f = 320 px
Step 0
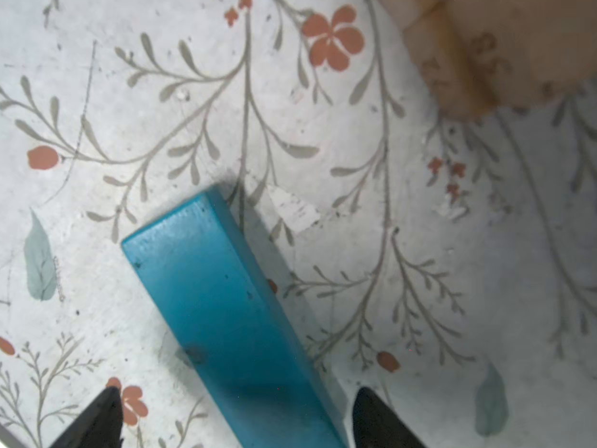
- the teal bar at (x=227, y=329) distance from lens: 0.091 metres
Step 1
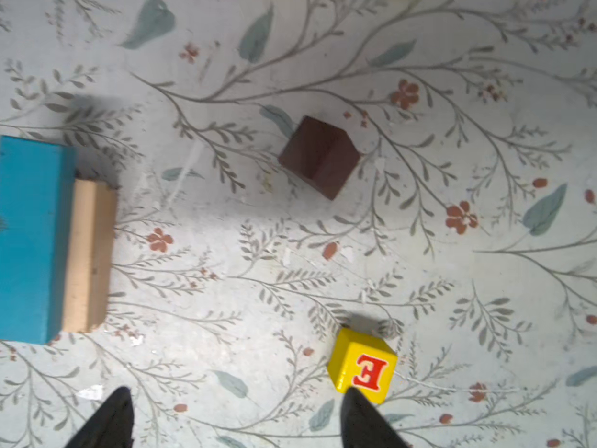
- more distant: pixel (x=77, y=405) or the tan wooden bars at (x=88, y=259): pixel (x=77, y=405)
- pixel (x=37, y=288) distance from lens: 0.130 metres
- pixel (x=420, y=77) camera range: 0.200 metres
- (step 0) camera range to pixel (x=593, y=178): 0.102 metres
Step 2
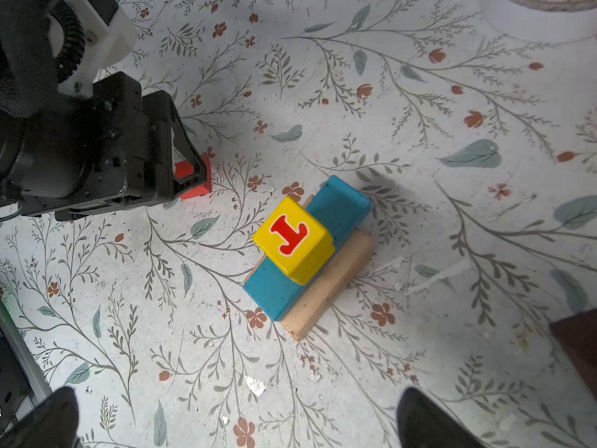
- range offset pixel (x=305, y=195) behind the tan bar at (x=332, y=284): 0.051 metres
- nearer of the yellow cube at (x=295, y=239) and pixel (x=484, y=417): the yellow cube at (x=295, y=239)
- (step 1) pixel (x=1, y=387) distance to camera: 0.170 metres
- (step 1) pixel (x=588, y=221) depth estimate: 0.229 metres
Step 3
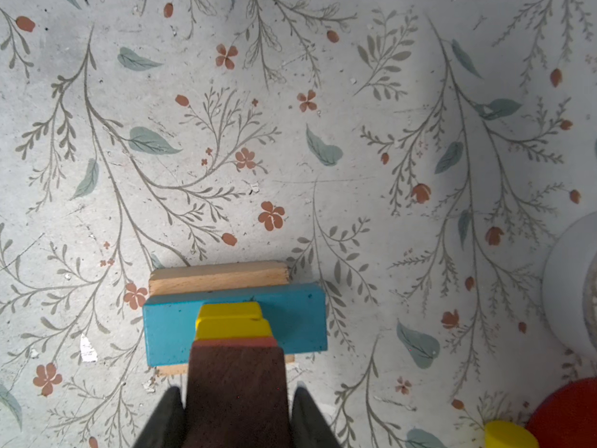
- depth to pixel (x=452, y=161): 0.220 metres
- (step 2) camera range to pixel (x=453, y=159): 0.239 metres
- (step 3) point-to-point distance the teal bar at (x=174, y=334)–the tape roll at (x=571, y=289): 0.228 metres
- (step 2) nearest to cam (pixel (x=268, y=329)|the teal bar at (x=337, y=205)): the teal bar at (x=337, y=205)
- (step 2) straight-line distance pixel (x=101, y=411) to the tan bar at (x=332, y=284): 0.229 metres
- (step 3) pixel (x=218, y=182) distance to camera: 0.191 metres
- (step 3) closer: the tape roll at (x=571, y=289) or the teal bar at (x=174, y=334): the teal bar
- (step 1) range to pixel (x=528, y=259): 0.225 metres
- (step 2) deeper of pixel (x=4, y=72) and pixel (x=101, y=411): pixel (x=101, y=411)
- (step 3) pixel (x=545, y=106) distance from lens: 0.230 metres
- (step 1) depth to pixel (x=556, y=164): 0.221 metres
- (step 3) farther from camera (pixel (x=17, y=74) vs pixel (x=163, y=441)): pixel (x=17, y=74)
